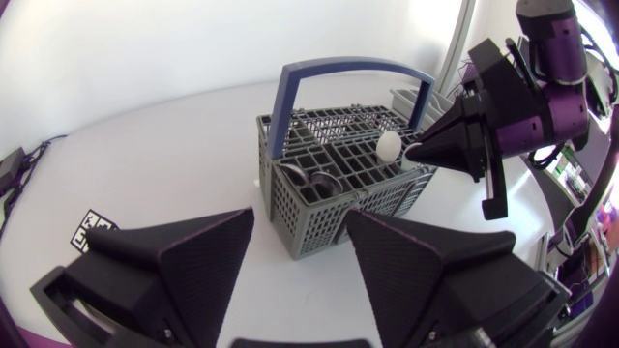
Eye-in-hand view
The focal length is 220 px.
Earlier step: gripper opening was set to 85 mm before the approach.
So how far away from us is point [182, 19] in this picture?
~41.2 cm
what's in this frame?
A grey cutlery basket with a blue-grey handle sits on a white table, with black gripper fingers in the foreground and another robot arm reaching in from the right.
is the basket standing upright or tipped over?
upright
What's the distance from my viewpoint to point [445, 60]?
~80.0 cm
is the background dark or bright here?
bright, washed out in places
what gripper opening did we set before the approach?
It was set to 85 mm.
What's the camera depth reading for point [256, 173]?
~35.8 cm
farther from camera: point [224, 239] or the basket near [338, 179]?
the basket near [338, 179]
